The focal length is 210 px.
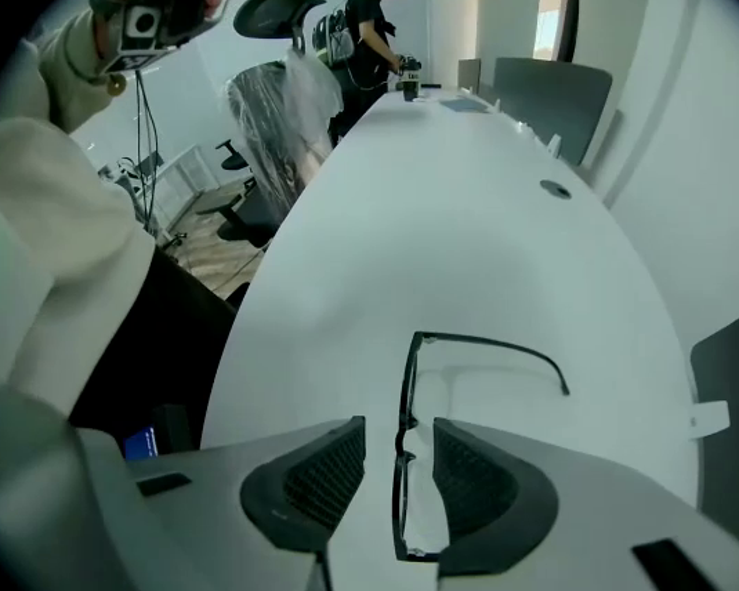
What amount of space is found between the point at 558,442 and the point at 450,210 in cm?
30.8

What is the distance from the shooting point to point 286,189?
1.947ft

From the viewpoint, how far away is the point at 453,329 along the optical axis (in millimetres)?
189

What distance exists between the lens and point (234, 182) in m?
1.94

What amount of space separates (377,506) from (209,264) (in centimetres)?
191.8

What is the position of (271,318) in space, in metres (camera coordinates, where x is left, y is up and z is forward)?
(0.111, -0.024, 0.227)

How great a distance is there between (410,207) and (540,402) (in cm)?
29.1

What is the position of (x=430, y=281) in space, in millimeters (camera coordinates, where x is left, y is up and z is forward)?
(-66, 16, 222)

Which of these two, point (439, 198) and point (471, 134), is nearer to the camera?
point (439, 198)

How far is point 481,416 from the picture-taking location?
0.469ft

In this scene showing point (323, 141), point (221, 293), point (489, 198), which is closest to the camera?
point (489, 198)

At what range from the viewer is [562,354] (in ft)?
0.51

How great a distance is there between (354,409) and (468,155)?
512 mm

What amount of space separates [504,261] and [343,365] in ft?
0.72

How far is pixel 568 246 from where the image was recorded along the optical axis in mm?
224

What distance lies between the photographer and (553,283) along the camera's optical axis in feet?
0.65

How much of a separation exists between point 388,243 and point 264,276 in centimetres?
16.5

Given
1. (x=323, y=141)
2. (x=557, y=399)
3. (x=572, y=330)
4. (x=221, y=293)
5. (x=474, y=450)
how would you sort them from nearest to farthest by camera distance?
1. (x=474, y=450)
2. (x=557, y=399)
3. (x=572, y=330)
4. (x=323, y=141)
5. (x=221, y=293)

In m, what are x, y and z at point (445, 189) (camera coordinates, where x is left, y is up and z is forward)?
(-0.120, 0.175, 0.312)

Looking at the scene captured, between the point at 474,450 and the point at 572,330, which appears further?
the point at 572,330

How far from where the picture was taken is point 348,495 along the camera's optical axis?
0.253ft

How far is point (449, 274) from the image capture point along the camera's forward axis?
8.79 inches
